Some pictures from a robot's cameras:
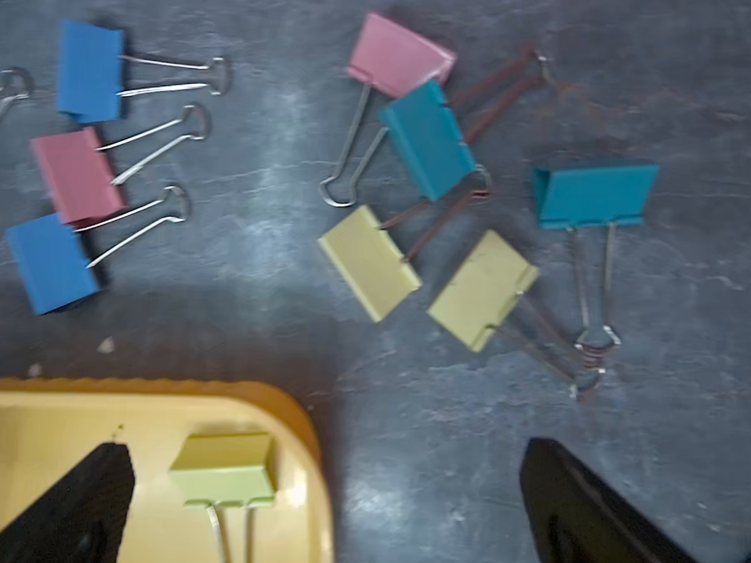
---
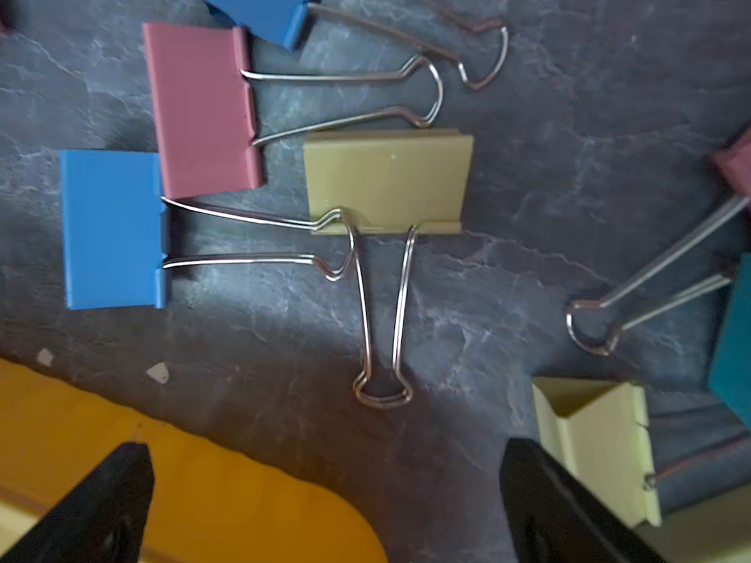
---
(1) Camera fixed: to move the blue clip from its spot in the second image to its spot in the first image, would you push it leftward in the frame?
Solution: no
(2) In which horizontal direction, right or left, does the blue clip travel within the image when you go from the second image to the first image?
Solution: right
